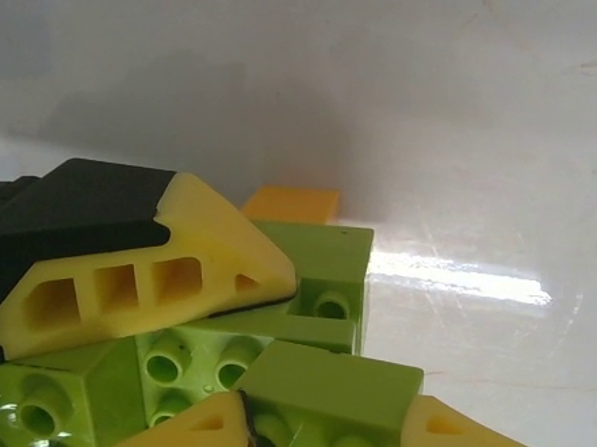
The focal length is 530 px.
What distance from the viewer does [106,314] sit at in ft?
0.360

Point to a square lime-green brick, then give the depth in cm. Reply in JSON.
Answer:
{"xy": [341, 419], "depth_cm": 8.2}

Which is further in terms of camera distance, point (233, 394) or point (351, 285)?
point (351, 285)

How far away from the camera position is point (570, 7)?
17.0cm

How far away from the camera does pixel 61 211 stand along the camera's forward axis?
0.109 meters

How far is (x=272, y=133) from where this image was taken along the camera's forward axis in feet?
0.670

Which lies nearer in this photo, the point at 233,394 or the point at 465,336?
the point at 233,394

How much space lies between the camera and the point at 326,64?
7.53 inches

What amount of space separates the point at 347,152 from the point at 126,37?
0.306ft

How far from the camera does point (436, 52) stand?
7.19 inches

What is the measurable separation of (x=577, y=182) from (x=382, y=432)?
0.147m

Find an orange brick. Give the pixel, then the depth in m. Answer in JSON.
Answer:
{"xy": [291, 203], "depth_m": 0.193}

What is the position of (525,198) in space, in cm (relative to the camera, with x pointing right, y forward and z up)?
(8.4, 19.4, 0.9)

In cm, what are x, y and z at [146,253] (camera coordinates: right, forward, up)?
(-3.0, 10.8, -0.6)

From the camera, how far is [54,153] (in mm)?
226

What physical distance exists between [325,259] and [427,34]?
0.310ft

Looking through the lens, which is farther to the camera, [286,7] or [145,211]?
[286,7]

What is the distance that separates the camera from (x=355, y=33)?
186mm

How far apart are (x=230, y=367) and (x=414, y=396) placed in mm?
44
